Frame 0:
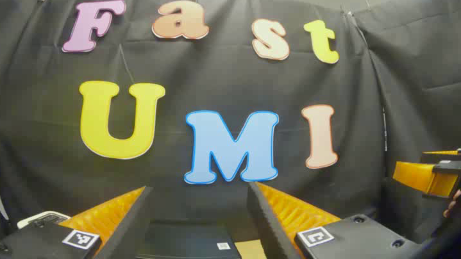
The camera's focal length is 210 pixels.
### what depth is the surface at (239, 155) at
about 793 millimeters

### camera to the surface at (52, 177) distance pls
about 611 millimeters

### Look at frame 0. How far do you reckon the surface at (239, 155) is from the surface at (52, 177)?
about 810 millimeters

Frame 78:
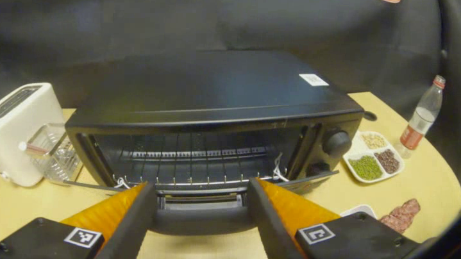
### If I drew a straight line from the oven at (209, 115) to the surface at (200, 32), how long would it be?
about 344 millimeters

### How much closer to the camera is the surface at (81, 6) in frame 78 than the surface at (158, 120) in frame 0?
429 millimeters

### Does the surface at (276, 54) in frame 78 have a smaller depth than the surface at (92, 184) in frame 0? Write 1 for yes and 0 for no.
1

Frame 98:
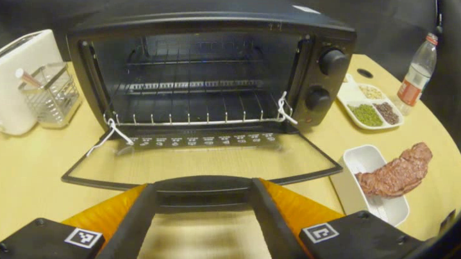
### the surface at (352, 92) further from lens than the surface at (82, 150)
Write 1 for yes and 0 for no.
1

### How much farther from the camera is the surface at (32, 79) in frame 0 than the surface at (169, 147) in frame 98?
306 millimeters

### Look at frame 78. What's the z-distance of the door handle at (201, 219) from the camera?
about 144 millimeters

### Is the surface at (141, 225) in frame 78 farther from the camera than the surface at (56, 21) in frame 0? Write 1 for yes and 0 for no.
0

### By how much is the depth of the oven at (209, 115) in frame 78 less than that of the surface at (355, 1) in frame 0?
1845 millimeters

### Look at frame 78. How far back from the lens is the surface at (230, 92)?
about 237 millimeters

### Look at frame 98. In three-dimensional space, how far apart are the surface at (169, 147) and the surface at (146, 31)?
about 188 millimeters

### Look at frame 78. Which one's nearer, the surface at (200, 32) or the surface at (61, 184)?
the surface at (61, 184)

